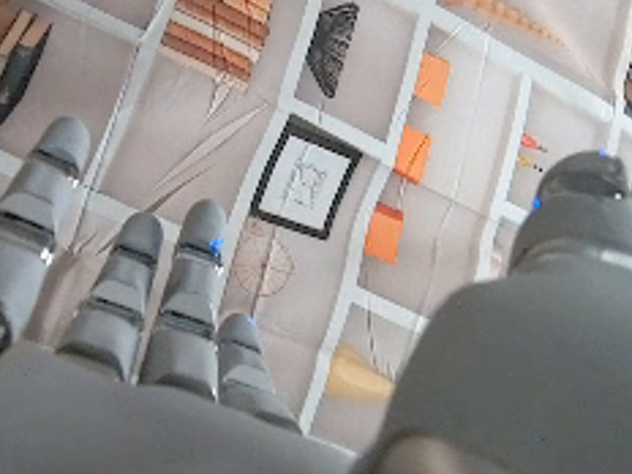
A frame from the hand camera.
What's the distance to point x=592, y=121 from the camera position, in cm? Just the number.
85.5

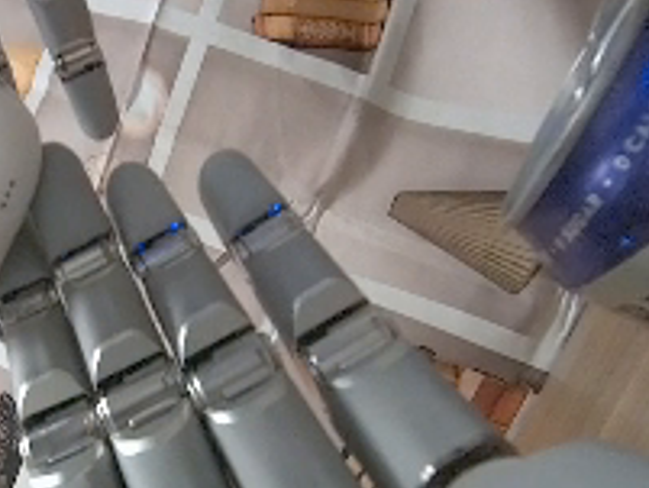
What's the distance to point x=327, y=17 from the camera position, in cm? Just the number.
68.0

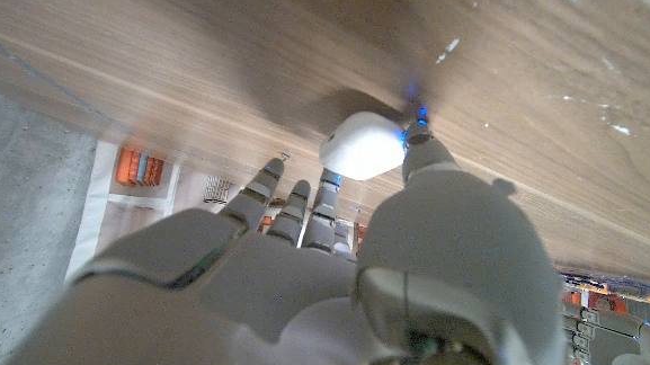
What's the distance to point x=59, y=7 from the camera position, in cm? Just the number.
14.8

